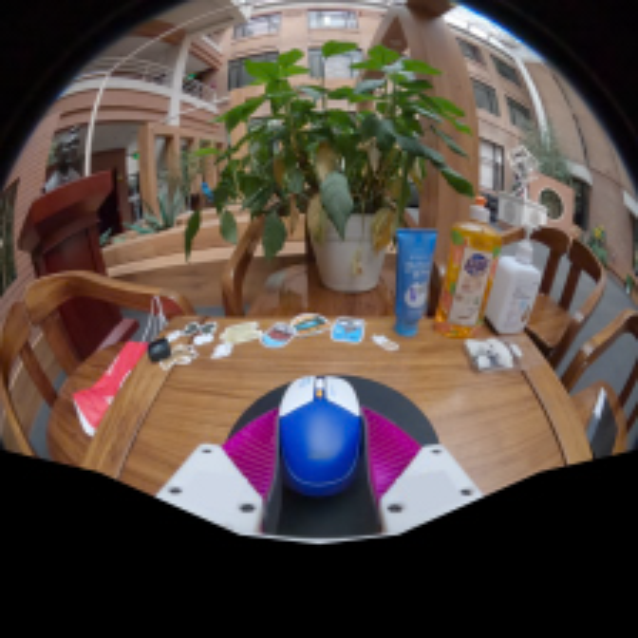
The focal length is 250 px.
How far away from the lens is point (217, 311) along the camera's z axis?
1.535 m

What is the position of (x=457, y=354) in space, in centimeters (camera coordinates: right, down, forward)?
(20.2, 5.3, 32.4)

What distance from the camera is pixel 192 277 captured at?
1421mm

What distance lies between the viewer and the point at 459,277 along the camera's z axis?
1.013 feet

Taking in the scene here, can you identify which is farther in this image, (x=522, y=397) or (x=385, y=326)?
(x=385, y=326)

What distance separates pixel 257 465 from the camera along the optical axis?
90 millimetres

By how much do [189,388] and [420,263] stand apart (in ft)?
1.130

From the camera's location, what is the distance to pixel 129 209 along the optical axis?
13.408ft

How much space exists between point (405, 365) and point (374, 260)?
0.509 meters

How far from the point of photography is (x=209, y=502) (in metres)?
0.060

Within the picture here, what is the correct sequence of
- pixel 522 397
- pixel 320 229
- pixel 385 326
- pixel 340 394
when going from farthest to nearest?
pixel 320 229 > pixel 385 326 > pixel 522 397 > pixel 340 394

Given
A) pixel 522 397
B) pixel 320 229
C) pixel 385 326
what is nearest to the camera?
pixel 522 397

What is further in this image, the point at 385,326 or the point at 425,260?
the point at 385,326

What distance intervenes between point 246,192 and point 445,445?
35.27 inches

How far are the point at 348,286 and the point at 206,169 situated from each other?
6.462 metres

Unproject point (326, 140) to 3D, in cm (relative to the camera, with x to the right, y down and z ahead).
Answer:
(1.9, -48.7, 55.7)

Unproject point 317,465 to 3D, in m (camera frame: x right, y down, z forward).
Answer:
(-0.001, 0.078, 0.115)

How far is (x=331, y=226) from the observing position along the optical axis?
2.247 ft

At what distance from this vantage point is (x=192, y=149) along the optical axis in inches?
190.92

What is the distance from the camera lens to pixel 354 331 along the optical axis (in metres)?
0.380

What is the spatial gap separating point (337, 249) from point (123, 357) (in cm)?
69.1

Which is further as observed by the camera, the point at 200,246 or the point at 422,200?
the point at 200,246

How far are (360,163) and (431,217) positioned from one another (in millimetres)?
857
